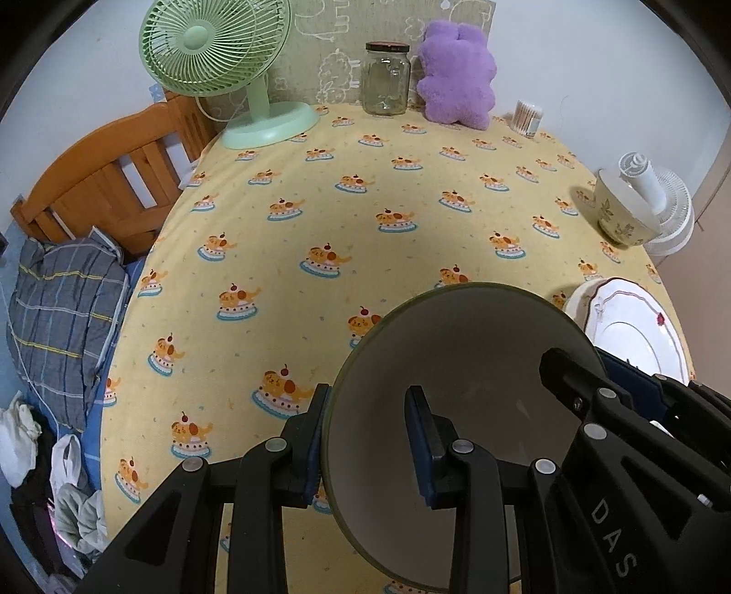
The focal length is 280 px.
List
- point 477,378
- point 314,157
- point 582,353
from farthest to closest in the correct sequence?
point 314,157 > point 477,378 > point 582,353

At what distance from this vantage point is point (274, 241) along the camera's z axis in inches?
10.04

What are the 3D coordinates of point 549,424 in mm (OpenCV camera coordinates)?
(92, 53, 114)

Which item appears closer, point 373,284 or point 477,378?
point 477,378

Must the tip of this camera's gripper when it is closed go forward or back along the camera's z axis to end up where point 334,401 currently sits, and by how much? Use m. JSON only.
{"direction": "back", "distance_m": 0.035}

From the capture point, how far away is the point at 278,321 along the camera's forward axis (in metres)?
0.215

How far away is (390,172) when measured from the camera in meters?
0.312

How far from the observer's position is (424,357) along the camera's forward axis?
128mm

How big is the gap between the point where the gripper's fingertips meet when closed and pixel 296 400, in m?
0.079

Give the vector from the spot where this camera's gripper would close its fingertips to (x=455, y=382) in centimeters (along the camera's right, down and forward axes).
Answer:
(4.4, -0.3, 0.6)

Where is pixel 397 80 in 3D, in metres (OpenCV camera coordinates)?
(0.048, -0.397, 0.341)

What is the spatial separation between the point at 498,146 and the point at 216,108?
56.5cm

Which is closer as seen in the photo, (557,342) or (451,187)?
(557,342)

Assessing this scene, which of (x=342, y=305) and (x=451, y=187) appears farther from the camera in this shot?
(x=451, y=187)

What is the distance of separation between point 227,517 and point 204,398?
0.092 meters

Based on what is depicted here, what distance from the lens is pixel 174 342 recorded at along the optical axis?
7.99 inches

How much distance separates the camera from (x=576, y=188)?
33.7 cm

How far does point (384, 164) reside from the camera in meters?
0.320

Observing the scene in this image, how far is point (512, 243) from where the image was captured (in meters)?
0.262

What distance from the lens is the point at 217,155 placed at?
345mm

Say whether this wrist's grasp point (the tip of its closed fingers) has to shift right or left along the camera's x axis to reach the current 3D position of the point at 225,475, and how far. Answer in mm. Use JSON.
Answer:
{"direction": "left", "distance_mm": 42}

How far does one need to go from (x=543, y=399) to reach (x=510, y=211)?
0.826 feet

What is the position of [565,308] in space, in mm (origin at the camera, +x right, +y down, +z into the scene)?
(153, -8, 180)

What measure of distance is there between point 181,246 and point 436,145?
14.49 inches

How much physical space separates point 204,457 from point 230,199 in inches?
10.99

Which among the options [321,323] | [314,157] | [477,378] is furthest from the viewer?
[314,157]

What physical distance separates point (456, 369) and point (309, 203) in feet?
0.775
